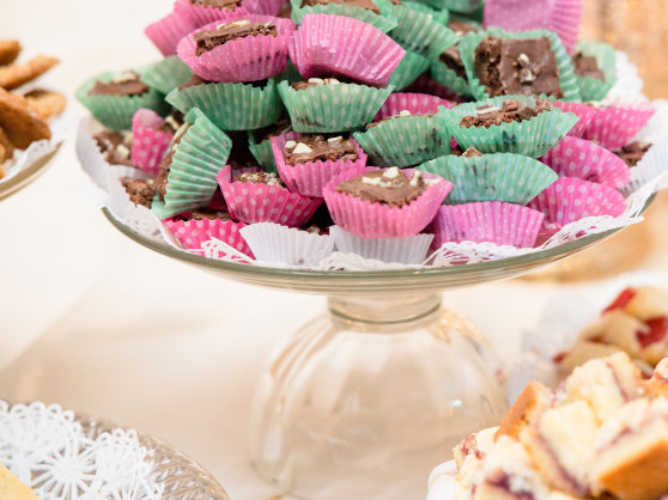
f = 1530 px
Find the depth of the lace doily at (647, 177).
a: 126.0 cm
b: 65.0 cm
Answer: b
Okay, and how long is the nut-topped chocolate piece at (387, 187)?
a: 3.7 cm
b: 2.0 cm
c: 1.1 cm
Answer: a
Estimate the distance that separates the lace doily at (647, 177) and the pile of chocolate treats at (369, 101).
a: 21.3 cm
b: 12.9 cm
Answer: b
